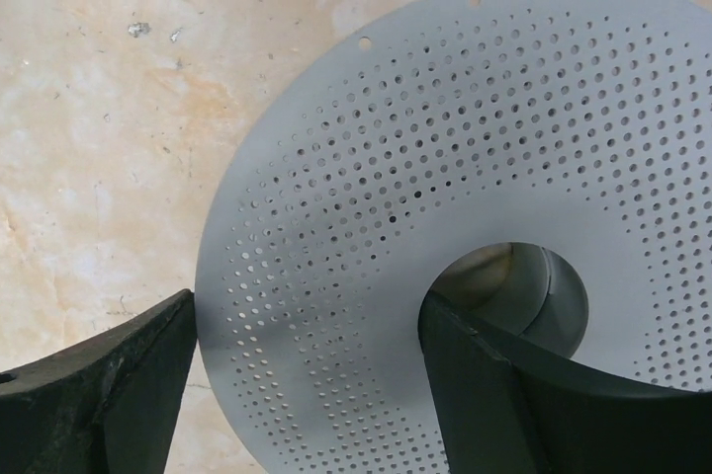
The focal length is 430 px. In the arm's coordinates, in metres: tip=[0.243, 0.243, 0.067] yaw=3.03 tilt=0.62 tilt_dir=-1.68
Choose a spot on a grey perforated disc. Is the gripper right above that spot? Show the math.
Grey perforated disc: at (514, 120)
Spot straight below the gripper: (310, 298)
Error right in the image ≈ 0.058 m
Error up in the image ≈ 0.060 m
Image right, in the arm's axes = (cos(yaw), sin(yaw)) = (cos(3.03), sin(3.03)) = (-0.994, 0.111)
Image up, in the arm's axes = (-sin(yaw), cos(yaw)) = (-0.111, -0.994)
Move = error right * image right + error up * image up = 0.058 * (-0.994, 0.111) + 0.060 * (-0.111, -0.994) = (-0.064, -0.053) m
Target = tip + move = (0.243, 0.243) + (-0.064, -0.053) = (0.179, 0.190) m
Distance to move = sqrt((-0.064)^2 + (-0.053)^2) = 0.083 m
Lined up (within 0.02 m)? 0.083 >= 0.02, so no
